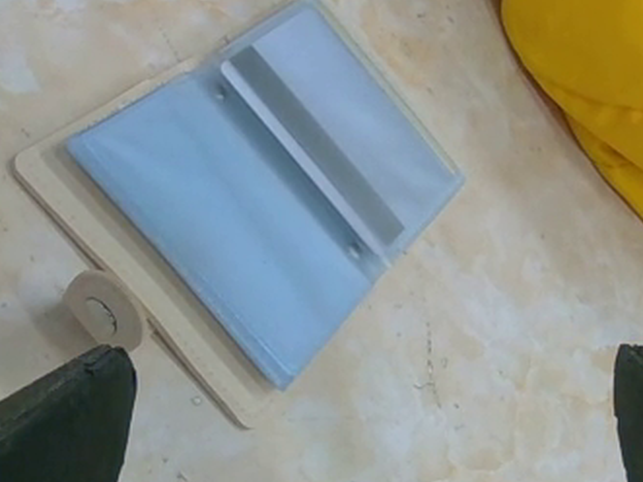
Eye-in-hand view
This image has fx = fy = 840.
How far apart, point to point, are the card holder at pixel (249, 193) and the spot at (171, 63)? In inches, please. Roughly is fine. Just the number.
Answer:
2
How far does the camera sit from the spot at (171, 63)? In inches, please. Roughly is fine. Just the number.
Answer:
11
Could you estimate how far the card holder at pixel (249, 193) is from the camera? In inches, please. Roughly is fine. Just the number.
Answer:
11
